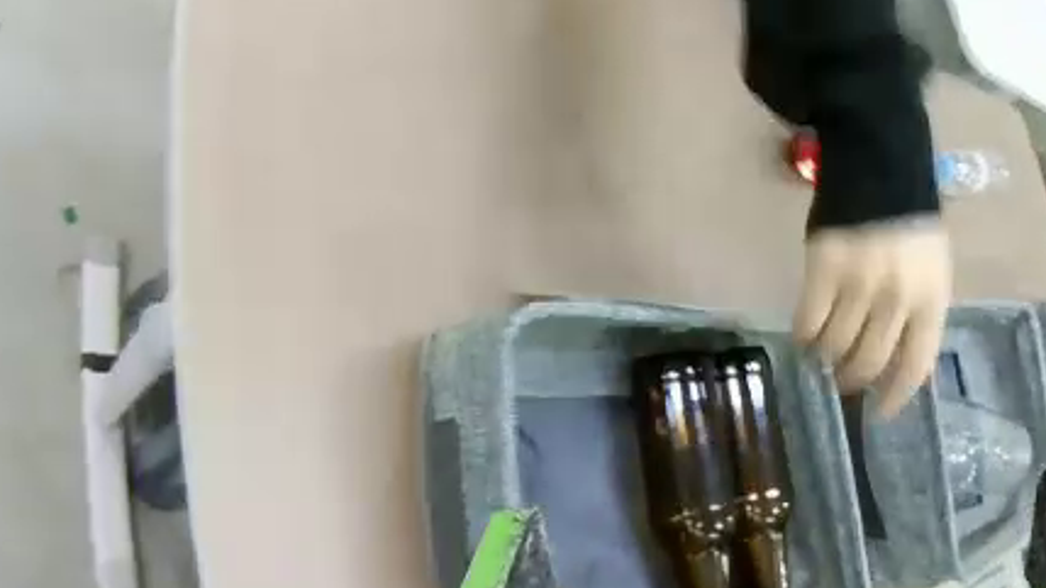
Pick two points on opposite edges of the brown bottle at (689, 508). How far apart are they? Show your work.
Physical span ~ 5.1 cm
Opposite edges: (649, 514), (731, 502)
Span in pixels = sqrt((731 - 649)**2 + (514 - 502)**2) = 83 px
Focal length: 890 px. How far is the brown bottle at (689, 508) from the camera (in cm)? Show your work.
Depth = focal length * physical span / span in pixels = 890 * 5.1 / 83 = 54.7 cm
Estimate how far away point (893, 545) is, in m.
0.63
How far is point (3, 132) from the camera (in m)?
1.07
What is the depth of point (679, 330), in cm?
52.6
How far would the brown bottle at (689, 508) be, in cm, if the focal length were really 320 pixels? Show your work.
Depth = focal length * physical span / span in pixels = 320 * 5.1 / 83 = 19.7 cm
